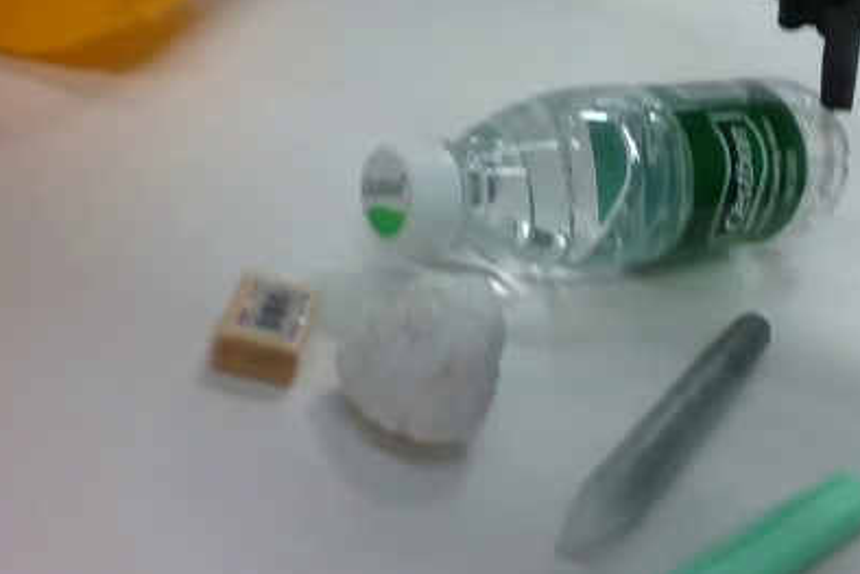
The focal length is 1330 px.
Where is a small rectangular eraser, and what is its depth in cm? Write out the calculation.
Position in the image: (263, 328)
Edge pixels: (223, 317), (307, 341)
Size in the image = sqrt((307 - 223)^2 + (341 - 317)^2) = 87 px
Real size ≈ 2.3 cm
Distance = focal length * real size / size in the image = 1330 * 2.3 / 87 = 35.2 cm
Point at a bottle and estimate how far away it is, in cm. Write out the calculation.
Position in the image: (603, 177)
Edge pixels: (599, 87), (608, 270)
Size in the image = sqrt((608 - 599)^2 + (270 - 87)^2) = 183 px
Real size ≈ 5.8 cm
Distance = focal length * real size / size in the image = 1330 * 5.8 / 183 = 42.2 cm
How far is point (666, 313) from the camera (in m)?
0.429
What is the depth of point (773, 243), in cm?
49.3
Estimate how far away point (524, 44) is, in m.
0.608
